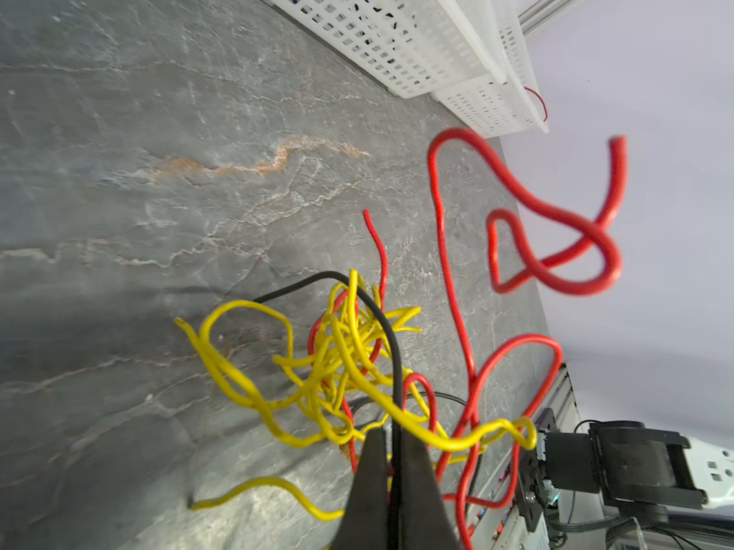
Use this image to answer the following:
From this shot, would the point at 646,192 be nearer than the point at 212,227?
No

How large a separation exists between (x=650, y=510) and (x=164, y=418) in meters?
0.434

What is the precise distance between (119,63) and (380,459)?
190 millimetres

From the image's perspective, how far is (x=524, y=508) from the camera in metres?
0.337

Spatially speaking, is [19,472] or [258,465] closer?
[19,472]

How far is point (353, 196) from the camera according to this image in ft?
0.815

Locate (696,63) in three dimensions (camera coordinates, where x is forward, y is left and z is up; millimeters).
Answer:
(514, -594, 358)

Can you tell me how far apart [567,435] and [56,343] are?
1.584 ft

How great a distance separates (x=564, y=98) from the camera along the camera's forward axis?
0.649 m

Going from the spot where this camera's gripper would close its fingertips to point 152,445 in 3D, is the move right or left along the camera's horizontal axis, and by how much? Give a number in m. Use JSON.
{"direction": "left", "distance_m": 0.088}

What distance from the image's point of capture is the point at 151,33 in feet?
0.530

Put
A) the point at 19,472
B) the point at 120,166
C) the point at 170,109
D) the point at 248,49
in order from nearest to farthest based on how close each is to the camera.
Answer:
the point at 19,472 → the point at 120,166 → the point at 170,109 → the point at 248,49

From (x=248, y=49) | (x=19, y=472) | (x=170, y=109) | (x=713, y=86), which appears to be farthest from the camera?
(x=713, y=86)

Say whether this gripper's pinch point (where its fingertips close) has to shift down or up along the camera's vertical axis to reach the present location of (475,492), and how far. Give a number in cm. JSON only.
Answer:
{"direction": "down", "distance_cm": 13.9}

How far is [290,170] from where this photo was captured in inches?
8.19

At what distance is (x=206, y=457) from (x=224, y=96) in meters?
0.176

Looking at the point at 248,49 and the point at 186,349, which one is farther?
the point at 248,49

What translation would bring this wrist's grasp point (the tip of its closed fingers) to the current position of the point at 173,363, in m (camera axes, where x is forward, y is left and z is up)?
(0.043, 0.087, 0.015)

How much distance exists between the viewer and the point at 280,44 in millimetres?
227

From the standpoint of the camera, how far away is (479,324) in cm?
37.2

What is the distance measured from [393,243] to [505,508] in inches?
11.31

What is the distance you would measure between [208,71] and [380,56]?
0.506ft

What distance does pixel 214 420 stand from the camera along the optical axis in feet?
0.470

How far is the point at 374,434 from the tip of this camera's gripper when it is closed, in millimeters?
9

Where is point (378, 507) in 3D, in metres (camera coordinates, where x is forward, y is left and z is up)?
(0.065, -0.003, -0.045)

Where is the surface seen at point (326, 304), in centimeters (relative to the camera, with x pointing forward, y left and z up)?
(20.5, 2.5, -1.8)

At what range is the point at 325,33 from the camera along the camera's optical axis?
24.6cm
